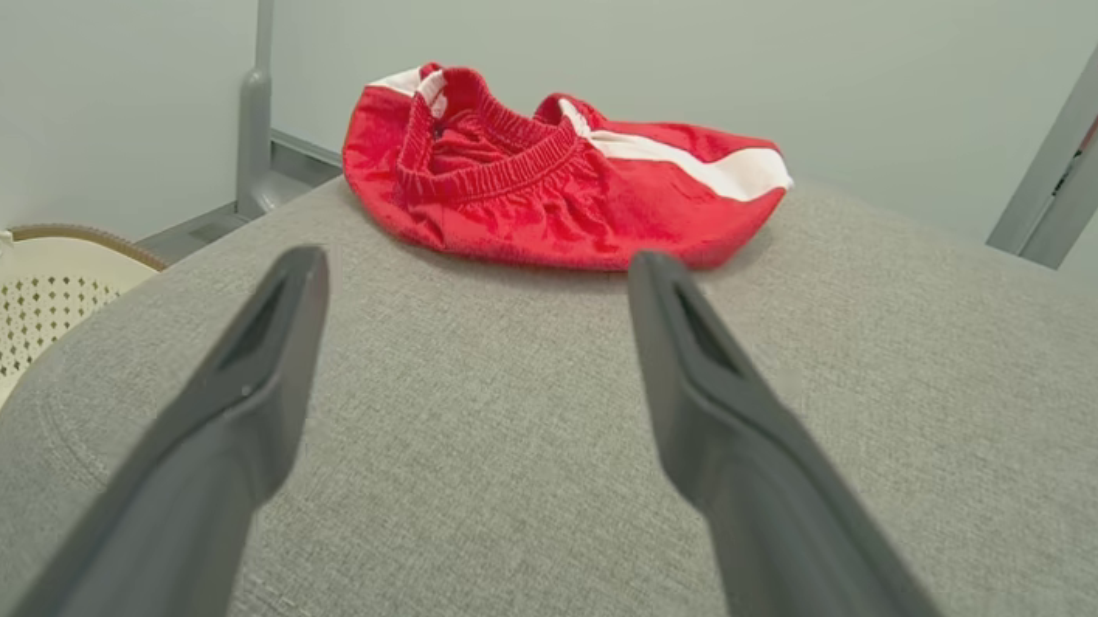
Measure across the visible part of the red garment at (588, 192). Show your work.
Real span ~ 22.0 cm
Opposite edges: (348, 134), (754, 233)
Span in pixels = sqrt((754 - 348)**2 + (233 - 134)**2) = 418 px
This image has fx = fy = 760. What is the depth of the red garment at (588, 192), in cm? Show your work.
Distance from the camera = focal length * real span / span in pixels = 760 * 22.0 / 418 = 40.0 cm
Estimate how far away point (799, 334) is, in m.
0.348
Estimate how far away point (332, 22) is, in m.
1.043
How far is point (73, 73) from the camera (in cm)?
66.5
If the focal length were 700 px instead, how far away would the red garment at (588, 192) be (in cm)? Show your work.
Distance from the camera = focal length * real span / span in pixels = 700 * 22.0 / 418 = 36.8 cm
